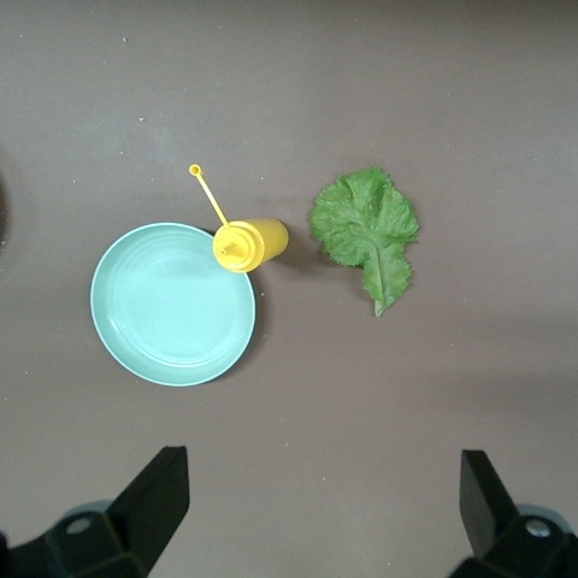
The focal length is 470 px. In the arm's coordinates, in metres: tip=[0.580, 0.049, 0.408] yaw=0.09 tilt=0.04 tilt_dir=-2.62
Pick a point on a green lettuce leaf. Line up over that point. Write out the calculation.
Green lettuce leaf: pixel (363, 219)
Going straight down, the gripper lands at: (359, 295)
Error right in the image ≈ 0.006 m
Error up in the image ≈ 0.091 m
Image right, in the arm's axes = (cos(yaw), sin(yaw)) = (cos(0.09), sin(0.09)) = (0.996, 0.090)
Image up, in the arm's axes = (-sin(yaw), cos(yaw)) = (-0.090, 0.996)
Move = error right × image right + error up × image up = 0.006 × (0.996, 0.090) + 0.091 × (-0.090, 0.996) = (-0.002, 0.091) m
Goal = tip + move = (0.580, 0.049) + (-0.002, 0.091) = (0.578, 0.140) m
Length of the move = √((-0.002)² + 0.091²) = 0.091 m
Lined up to begin with (within 0.02 m)? 0.091 ≥ 0.02, so no
